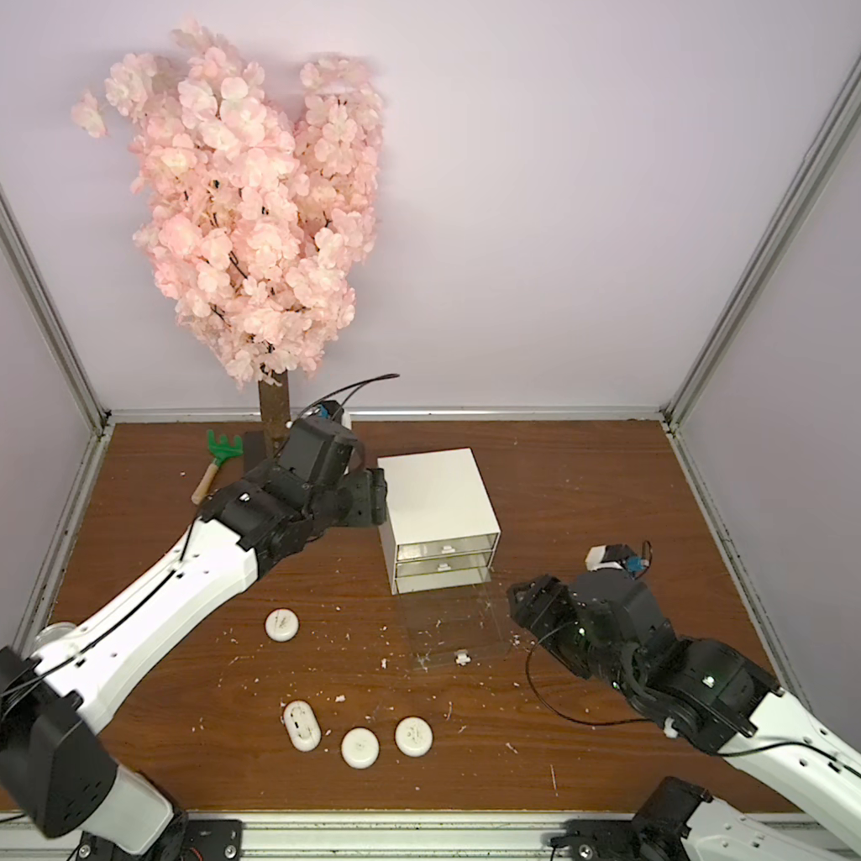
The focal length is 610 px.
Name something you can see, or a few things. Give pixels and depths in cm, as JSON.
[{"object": "clear bottom drawer", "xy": [443, 630], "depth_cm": 93.9}, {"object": "white round earphone case bottom", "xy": [360, 747], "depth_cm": 81.2}, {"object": "white round earphone case", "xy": [414, 732], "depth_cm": 82.0}, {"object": "white oval earphone case", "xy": [303, 725], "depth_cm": 83.0}, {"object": "pink blossom artificial tree", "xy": [257, 221], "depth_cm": 66.6}]
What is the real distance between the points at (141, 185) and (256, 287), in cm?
18.5
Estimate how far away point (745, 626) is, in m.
0.944
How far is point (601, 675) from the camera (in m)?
0.586
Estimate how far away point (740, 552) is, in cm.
107.9
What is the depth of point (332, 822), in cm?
78.2
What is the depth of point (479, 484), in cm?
93.8
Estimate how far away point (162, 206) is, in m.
0.753
